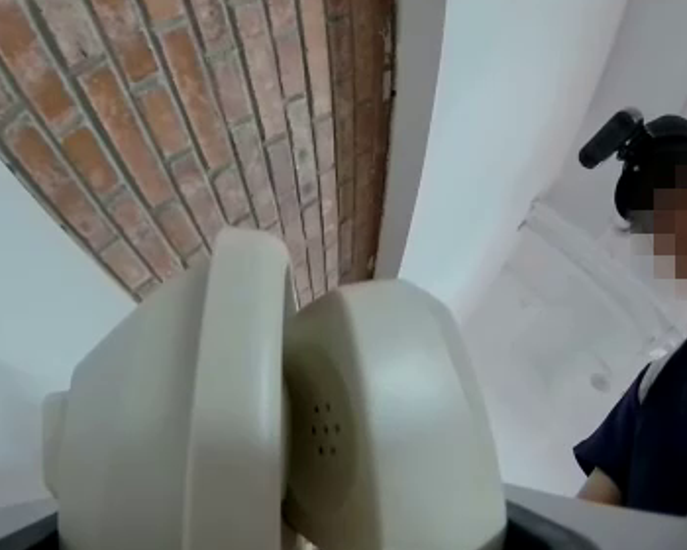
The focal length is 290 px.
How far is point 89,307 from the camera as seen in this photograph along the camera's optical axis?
0.963 ft

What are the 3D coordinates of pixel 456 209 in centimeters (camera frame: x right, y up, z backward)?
(36.9, 22.1, -99.8)

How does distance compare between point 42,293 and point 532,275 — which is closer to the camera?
point 42,293

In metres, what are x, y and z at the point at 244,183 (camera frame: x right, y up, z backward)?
(-0.183, 0.181, -0.557)

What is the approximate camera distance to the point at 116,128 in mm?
337

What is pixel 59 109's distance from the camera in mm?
264

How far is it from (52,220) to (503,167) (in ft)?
4.239

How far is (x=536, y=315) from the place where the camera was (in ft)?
8.232

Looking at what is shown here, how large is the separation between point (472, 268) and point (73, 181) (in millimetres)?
1780

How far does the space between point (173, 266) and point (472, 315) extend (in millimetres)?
3179

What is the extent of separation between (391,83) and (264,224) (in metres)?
0.434

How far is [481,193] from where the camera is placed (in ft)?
3.532

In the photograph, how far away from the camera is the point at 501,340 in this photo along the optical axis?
3007 mm

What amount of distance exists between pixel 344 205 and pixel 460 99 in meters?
0.375

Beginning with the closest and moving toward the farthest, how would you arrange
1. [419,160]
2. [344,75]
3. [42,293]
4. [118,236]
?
1. [42,293]
2. [118,236]
3. [344,75]
4. [419,160]

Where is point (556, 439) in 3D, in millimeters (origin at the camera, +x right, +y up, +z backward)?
(2371, -1585, -2624)

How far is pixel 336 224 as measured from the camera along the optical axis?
851 millimetres

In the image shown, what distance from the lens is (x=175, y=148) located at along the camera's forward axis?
42.0 centimetres

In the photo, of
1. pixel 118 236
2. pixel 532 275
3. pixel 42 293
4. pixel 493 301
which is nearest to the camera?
pixel 42 293

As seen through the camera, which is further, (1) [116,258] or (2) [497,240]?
(2) [497,240]

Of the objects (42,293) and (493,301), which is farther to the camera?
(493,301)

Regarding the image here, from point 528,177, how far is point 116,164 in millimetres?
1662

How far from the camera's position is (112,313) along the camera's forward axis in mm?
352
